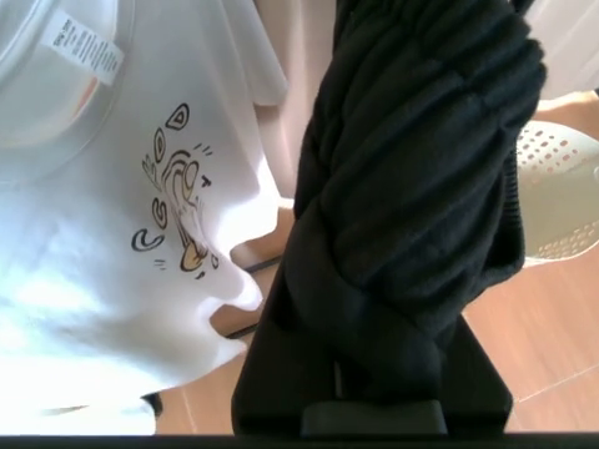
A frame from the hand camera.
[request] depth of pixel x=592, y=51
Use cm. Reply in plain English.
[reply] Seen from the camera, pixel x=592, y=51 lies at a depth of 115.0 cm.
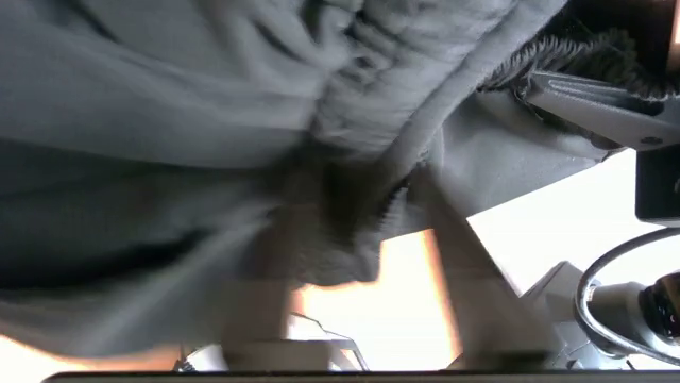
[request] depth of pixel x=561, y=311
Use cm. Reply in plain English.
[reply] Seen from the camera, pixel x=561, y=311 lies at a depth of 42.2 cm.
